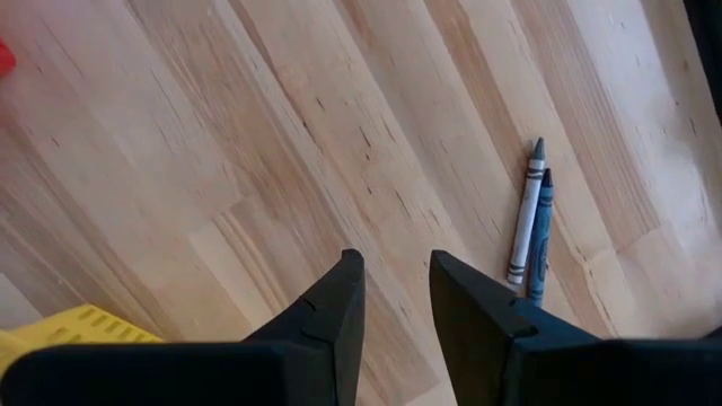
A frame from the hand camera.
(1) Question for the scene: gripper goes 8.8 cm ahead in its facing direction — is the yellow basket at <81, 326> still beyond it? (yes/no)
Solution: No
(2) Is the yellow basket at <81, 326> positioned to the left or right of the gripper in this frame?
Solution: Measured against the claw, the yellow basket at <81, 326> lies left.
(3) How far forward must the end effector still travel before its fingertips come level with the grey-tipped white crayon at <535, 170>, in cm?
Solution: Along where the gripper points, the separation between its tips and the grey-tipped white crayon at <535, 170> is 11.4 cm.
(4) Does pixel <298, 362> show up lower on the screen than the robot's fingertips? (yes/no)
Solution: Yes.
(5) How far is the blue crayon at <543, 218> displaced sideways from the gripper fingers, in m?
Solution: Seen from the wrist camera, the blue crayon at <543, 218> is offset from the fingertips by 0.096 m right.
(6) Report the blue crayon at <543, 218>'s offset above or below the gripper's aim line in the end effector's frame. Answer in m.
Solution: The up/down offset of the blue crayon at <543, 218> from the tool axis, in the gripper frame, is 0.031 m down.
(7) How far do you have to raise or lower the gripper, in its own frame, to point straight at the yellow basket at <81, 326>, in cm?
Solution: The up/down move of the end effector in its own frame that lines it up with the yellow basket at <81, 326> is 6.2 cm down.
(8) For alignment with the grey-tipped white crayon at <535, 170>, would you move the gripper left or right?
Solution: To line up with the grey-tipped white crayon at <535, 170>, the gripper must shift right.
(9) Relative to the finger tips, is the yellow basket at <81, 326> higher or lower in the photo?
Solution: In the photo, the yellow basket at <81, 326> appears lower than the finger tips.
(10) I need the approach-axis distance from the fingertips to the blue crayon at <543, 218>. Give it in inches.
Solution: The fingertips would come level with the blue crayon at <543, 218> after a forward move of 4.3 in.
